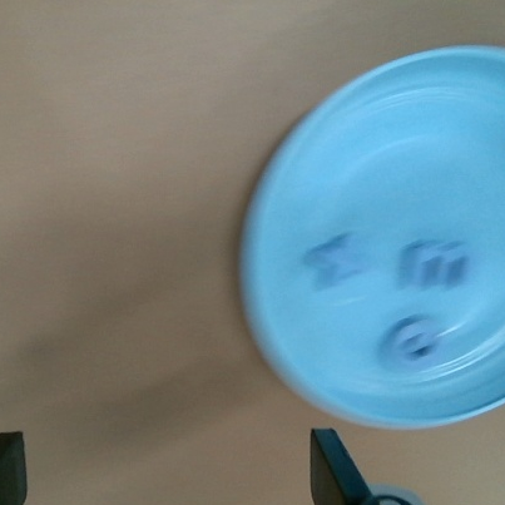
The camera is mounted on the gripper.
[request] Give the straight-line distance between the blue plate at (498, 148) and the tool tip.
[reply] 0.225 m.
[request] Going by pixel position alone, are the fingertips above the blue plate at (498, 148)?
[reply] No.
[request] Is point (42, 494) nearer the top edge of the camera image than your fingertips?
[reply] No.
